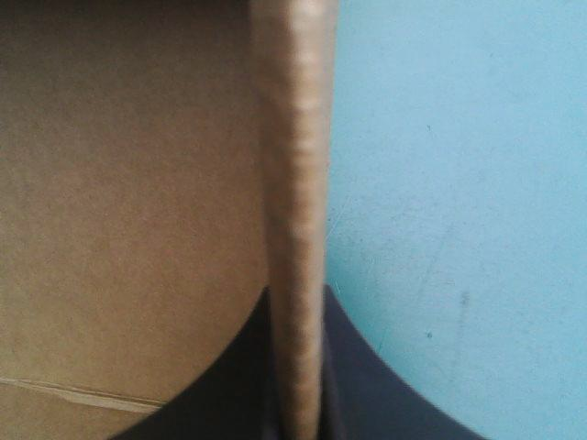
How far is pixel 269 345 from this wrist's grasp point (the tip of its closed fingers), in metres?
0.04

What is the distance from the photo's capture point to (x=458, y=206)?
1.201 feet

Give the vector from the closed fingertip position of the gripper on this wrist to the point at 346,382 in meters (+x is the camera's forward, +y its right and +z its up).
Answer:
(-0.047, 0.008, 0.002)

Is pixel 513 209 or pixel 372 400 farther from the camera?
pixel 513 209

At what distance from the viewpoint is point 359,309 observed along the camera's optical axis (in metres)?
0.35

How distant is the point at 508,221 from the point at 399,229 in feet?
0.27

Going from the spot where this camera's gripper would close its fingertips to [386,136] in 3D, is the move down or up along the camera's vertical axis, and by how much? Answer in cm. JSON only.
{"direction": "up", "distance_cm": 8.7}

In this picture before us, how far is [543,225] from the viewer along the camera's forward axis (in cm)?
35.2

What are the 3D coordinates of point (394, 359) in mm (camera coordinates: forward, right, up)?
(339, 76, -120)

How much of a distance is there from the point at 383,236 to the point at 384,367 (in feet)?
0.96

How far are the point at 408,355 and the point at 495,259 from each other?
0.324ft

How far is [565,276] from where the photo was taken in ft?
1.11

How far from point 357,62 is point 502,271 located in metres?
0.22

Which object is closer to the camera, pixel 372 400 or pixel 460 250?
pixel 372 400

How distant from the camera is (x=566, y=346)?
0.32m

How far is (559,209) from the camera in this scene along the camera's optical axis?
0.35m

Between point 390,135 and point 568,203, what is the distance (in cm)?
14.7

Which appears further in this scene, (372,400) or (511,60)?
(511,60)

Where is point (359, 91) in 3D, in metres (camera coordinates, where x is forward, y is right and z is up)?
(0.412, 0.060, 0.098)

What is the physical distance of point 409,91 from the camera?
15.89 inches

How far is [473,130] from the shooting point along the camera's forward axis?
1.258ft

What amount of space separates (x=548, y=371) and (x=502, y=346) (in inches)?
1.30

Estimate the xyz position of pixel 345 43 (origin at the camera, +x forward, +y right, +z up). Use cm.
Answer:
(42.9, 5.0, 14.6)

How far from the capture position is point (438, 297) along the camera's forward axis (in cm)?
34.7

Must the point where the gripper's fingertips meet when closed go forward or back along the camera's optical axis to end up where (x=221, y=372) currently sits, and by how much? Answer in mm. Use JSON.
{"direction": "back", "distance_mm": 44}
